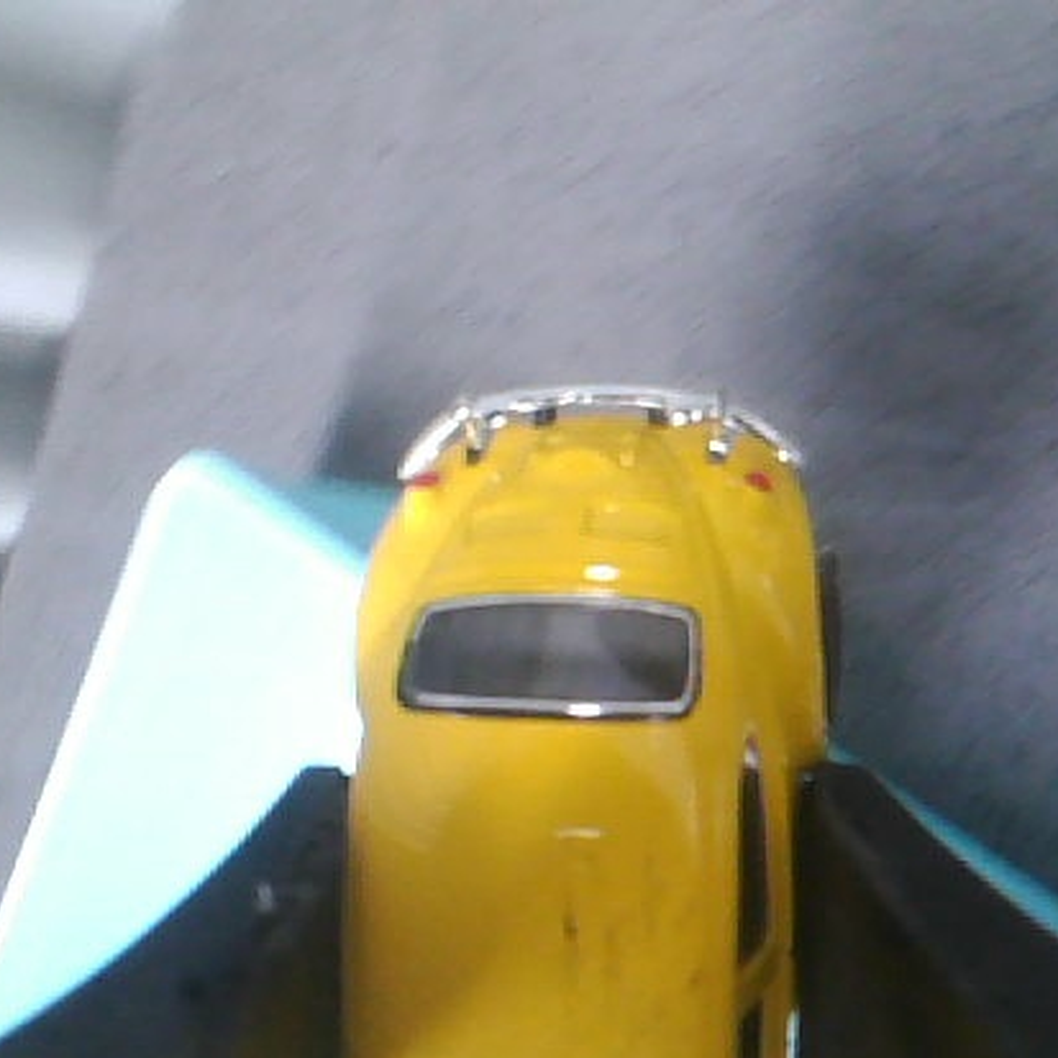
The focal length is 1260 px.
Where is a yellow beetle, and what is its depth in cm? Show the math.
Pixel: (593, 639)
Edges: (351, 808), (794, 806)
Apparent span = √((794 − 351)² + (808 − 806)²) = 443 px
Real span ≈ 3.7 cm
Distance from the camera = focal length × real span / apparent span = 1260 × 3.7 / 443 = 10.5 cm
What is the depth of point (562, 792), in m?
0.098
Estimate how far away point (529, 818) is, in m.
0.098
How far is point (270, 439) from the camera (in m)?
0.420
